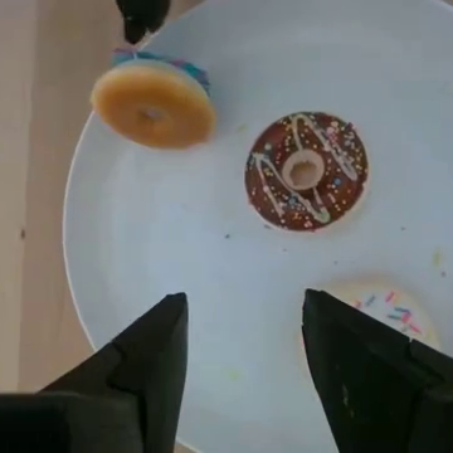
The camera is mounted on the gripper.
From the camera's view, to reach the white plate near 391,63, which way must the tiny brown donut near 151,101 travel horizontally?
right
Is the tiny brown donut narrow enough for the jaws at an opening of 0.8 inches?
no
